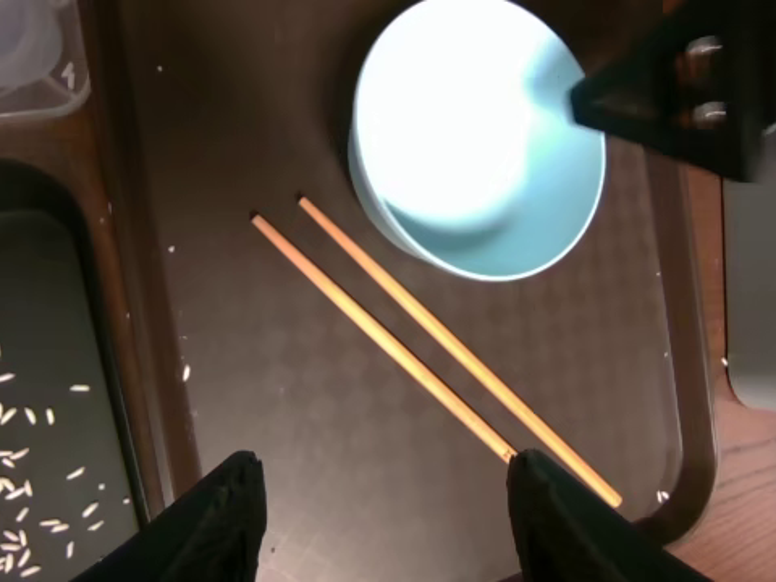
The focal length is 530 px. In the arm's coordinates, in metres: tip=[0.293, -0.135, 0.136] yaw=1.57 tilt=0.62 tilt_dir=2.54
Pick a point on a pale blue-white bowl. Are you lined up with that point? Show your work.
Pale blue-white bowl: at (477, 164)
Spot straight below the gripper: (255, 382)
Offset right in the image ≈ 0.102 m
Offset up in the image ≈ 0.103 m
Image right, in the arm's axes = (cos(yaw), sin(yaw)) = (cos(1.57), sin(1.57)) = (0.001, 1.000)
Image up, in the arm's axes = (-sin(yaw), cos(yaw)) = (-1.000, 0.001)
Move = offset right × image right + offset up × image up = 0.102 × (0.001, 1.000) + 0.103 × (-1.000, 0.001) = (-0.103, 0.102) m
Goal = tip + move = (0.293, -0.135) + (-0.103, 0.102) = (0.190, -0.033) m
Length of the move = √((-0.103)² + 0.102²) = 0.145 m
Lined up (within 0.02 m)? 0.145 ≥ 0.02, so no
